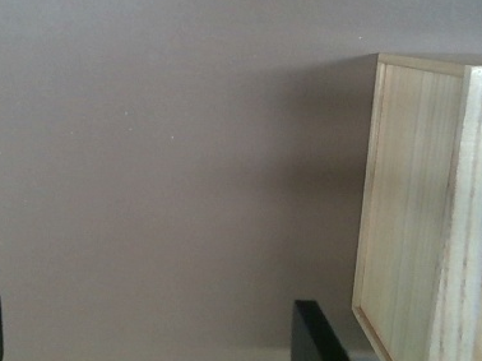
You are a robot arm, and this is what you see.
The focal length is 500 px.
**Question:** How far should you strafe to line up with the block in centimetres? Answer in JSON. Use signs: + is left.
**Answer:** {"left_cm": -26.7}

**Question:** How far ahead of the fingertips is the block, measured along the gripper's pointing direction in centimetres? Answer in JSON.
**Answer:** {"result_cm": 26.3}

